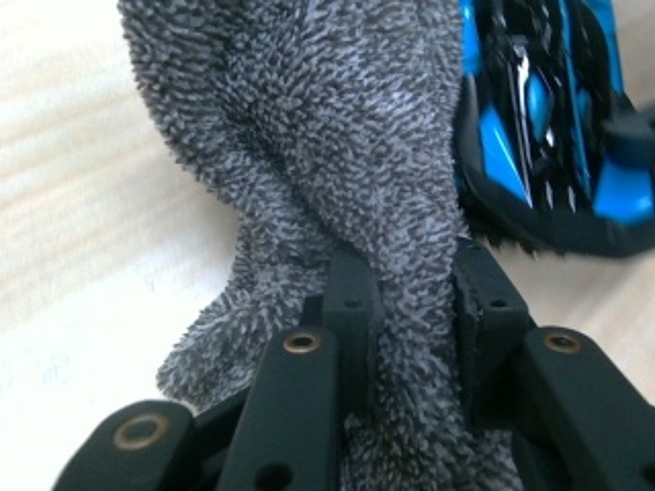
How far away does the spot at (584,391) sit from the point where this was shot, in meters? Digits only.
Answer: 0.053
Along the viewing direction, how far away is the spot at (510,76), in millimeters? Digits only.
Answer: 123
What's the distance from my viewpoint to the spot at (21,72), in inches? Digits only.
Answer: 5.5
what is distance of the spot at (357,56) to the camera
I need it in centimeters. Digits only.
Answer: 7.6
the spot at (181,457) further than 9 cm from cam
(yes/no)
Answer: no
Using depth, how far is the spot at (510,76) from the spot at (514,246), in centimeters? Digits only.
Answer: 5.2
